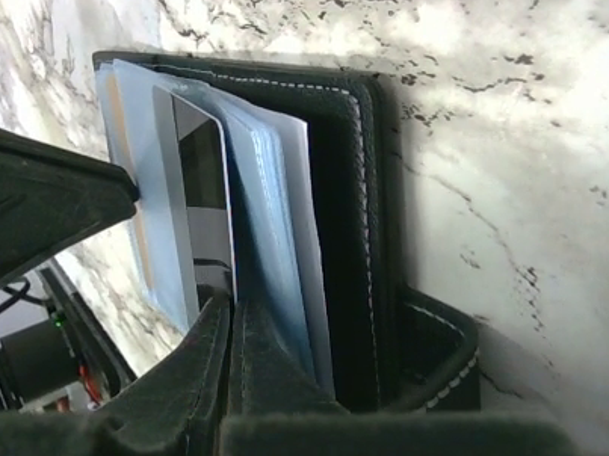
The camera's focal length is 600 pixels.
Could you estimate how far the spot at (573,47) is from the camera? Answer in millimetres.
Around 76 mm.
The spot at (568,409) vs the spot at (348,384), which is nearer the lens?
The spot at (568,409).
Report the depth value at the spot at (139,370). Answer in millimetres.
Maybe 365 mm.
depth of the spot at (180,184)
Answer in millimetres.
Around 164 mm.
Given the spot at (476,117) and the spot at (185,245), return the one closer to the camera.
The spot at (476,117).
